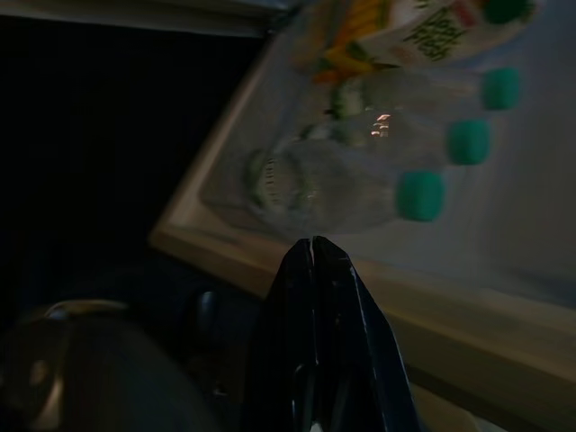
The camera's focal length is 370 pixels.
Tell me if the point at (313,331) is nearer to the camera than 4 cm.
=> No
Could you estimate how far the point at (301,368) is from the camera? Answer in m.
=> 0.066 m
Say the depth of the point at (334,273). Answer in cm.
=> 8.2 cm
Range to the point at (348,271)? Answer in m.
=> 0.083 m
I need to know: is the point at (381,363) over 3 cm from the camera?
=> Yes
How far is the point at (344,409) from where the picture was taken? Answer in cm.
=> 6.4 cm
